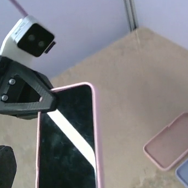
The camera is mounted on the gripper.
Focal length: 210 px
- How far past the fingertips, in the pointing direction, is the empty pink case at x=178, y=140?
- Approx. 12.3 in.
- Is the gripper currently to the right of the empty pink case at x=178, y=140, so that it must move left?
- No.
